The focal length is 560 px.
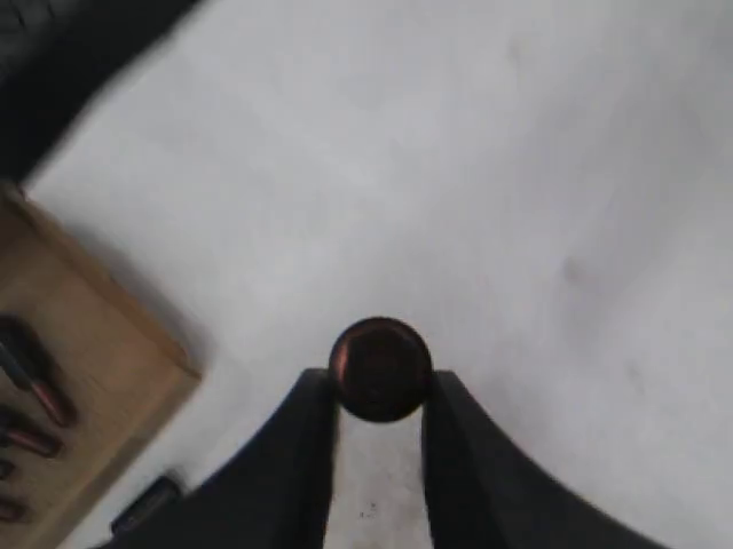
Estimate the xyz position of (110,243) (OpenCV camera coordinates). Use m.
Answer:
(-0.151, -0.004, 0.335)

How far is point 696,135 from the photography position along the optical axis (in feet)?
1.162

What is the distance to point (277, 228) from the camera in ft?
1.110

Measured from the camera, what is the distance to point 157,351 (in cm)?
31.6

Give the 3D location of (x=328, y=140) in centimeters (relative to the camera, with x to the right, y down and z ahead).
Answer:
(-2.5, -6.9, 35.3)

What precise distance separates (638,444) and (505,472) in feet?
0.889

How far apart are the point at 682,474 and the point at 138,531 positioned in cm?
31.8

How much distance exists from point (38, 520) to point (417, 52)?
0.343m

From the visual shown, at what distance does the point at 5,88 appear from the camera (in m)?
0.356

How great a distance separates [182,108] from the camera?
0.357m

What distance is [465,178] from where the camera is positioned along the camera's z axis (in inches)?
13.66

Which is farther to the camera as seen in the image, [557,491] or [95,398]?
[95,398]

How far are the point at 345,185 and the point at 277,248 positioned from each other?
0.056 m

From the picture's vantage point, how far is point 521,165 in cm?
34.9

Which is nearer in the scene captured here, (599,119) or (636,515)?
(636,515)

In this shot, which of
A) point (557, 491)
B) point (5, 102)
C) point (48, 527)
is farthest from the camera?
point (5, 102)

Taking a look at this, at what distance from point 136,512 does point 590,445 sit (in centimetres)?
23.6

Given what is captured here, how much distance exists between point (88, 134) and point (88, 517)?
8.62 inches

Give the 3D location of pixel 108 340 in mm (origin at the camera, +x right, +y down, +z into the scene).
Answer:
(-145, 51, 319)

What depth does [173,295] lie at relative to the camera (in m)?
0.327

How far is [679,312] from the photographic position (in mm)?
325

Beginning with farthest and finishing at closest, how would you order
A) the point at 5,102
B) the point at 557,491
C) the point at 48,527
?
the point at 5,102 → the point at 48,527 → the point at 557,491

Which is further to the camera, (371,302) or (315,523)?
(371,302)
